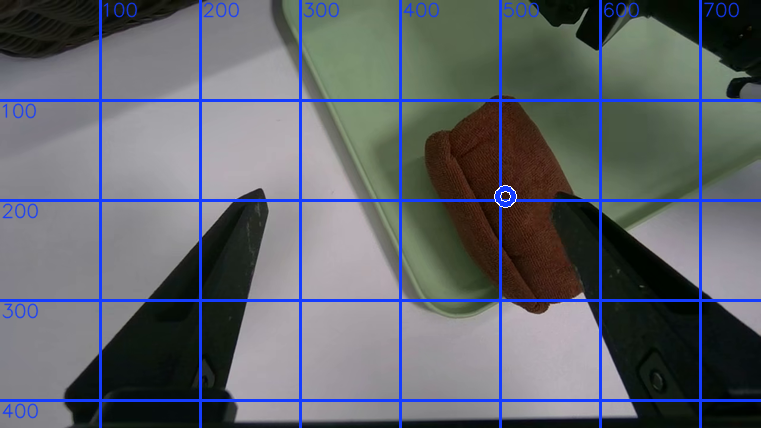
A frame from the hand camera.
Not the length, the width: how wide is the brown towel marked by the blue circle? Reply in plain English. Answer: Edge to edge, the brown towel marked by the blue circle spans 7.3 centimeters.
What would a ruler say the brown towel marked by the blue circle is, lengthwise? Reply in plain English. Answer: The span of the brown towel marked by the blue circle along its longest direction is 12.0 centimeters.
